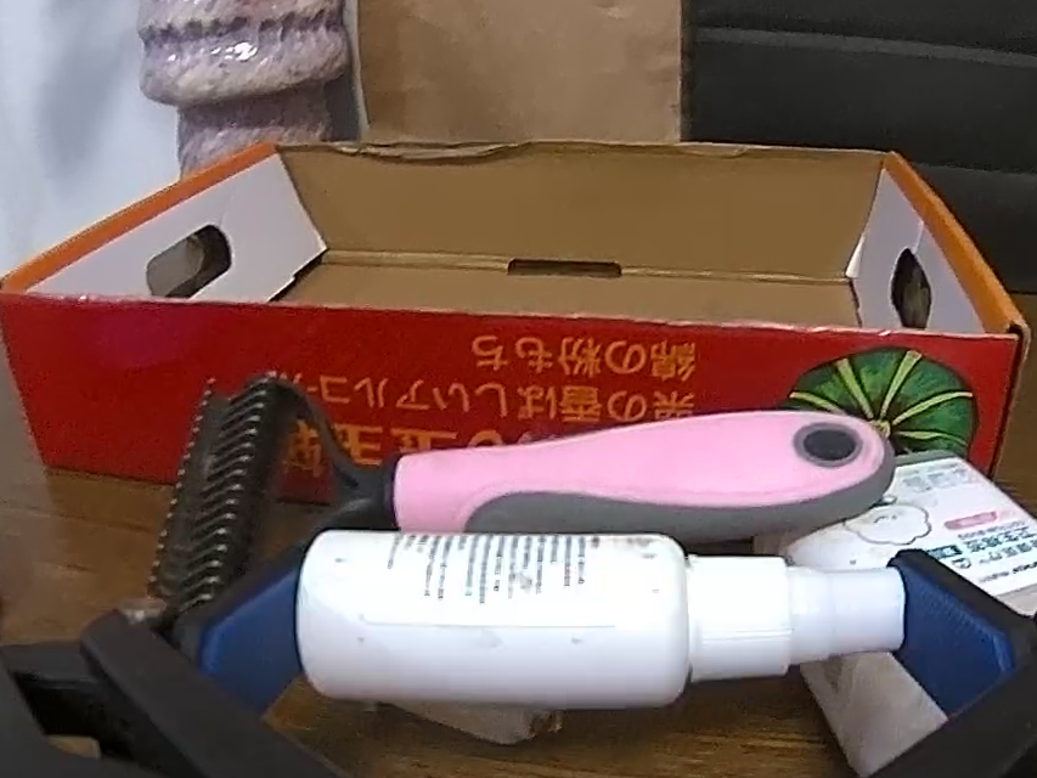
Edge to edge, how wide is the bottle at column 520, row 621? Reply in plain English.
Approximately 2.5 centimeters.
How far are the bottle at column 520, row 621 and the red box at column 454, row 253 from each other? Reply in plain English.
Estimated: 37.2 centimeters.
